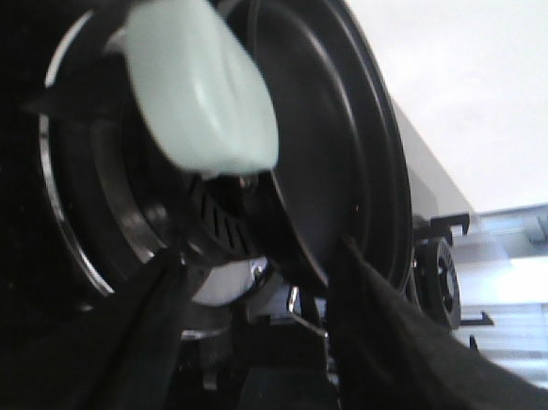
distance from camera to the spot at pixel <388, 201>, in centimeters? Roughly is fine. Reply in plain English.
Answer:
The spot at pixel <388, 201> has a depth from the camera of 27 centimeters.
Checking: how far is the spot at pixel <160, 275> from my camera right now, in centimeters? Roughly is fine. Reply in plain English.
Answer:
From the viewpoint of this photo, the spot at pixel <160, 275> is 10 centimeters away.
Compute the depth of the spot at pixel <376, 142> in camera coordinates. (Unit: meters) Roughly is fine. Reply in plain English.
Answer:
From the lens, the spot at pixel <376, 142> is about 0.28 meters away.
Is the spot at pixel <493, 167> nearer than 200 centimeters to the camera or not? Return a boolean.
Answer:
True
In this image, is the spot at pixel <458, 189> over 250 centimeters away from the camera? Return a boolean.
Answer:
False
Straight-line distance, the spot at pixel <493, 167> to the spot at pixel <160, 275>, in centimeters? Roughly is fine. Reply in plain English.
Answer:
The segment joining the spot at pixel <493, 167> and the spot at pixel <160, 275> has a length of 94 centimeters.
